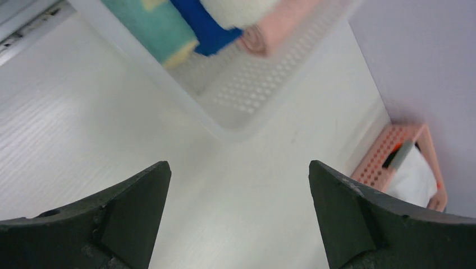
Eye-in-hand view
The Euclidean distance from the gripper fingertips to the white basket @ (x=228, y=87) is 19.6 cm.
The straight-line distance between the gripper tips and the towel @ (x=151, y=18) is 16.5 cm.
